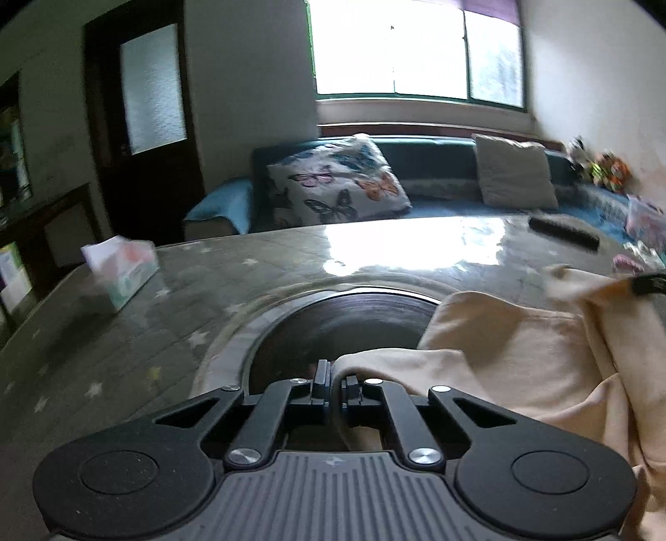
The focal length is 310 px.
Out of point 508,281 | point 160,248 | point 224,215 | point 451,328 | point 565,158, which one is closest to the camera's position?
point 451,328

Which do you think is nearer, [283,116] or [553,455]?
[553,455]

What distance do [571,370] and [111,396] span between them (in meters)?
0.430

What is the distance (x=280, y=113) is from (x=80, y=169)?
157.5cm

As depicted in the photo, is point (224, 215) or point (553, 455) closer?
point (553, 455)

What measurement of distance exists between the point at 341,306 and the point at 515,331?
0.189 m

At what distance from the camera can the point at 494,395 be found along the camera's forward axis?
205mm

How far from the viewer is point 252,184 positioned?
164.4 cm

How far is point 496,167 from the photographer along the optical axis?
1.650 metres

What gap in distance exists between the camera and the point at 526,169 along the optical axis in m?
1.612

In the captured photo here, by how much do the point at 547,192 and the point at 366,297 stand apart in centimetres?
198.4

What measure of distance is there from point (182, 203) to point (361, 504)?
2.339 metres

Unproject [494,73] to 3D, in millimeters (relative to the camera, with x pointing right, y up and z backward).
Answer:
(1507, 2066, -2084)

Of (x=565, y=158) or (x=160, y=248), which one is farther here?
(x=565, y=158)

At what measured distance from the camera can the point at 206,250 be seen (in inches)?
19.94

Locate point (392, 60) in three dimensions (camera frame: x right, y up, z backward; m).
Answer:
(0.495, 1.982, -2.064)

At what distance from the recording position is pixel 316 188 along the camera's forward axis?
4.703 ft

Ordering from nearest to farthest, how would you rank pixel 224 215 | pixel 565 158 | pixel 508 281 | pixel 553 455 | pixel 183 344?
pixel 553 455 → pixel 183 344 → pixel 508 281 → pixel 224 215 → pixel 565 158

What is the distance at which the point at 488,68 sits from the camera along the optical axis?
6.736ft

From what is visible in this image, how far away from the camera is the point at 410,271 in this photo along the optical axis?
400 mm

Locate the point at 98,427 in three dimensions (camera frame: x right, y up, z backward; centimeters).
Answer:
(-21.6, -12.3, -20.3)

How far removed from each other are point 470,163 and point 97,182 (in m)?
2.617

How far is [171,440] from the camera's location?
62 mm
